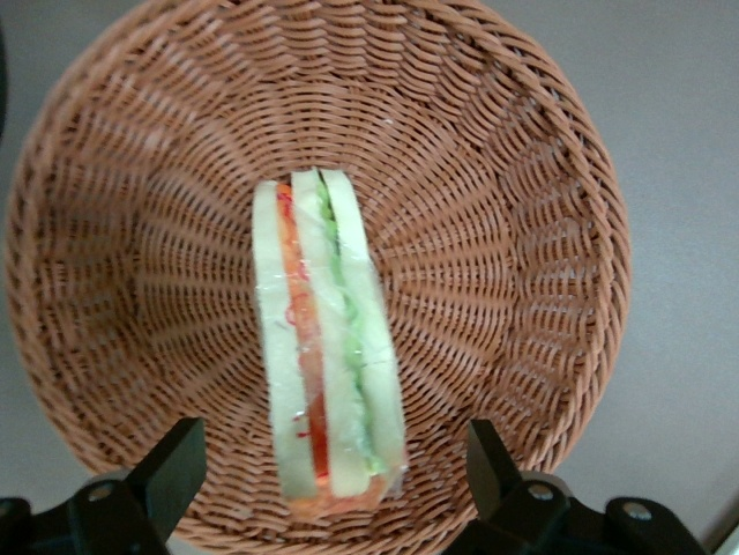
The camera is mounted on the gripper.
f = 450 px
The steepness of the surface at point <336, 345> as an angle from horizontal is 43°.
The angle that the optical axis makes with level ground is 82°.
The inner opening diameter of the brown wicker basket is 27.4 centimetres.
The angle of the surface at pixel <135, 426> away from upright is 32°.
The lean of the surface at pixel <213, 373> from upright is 88°.
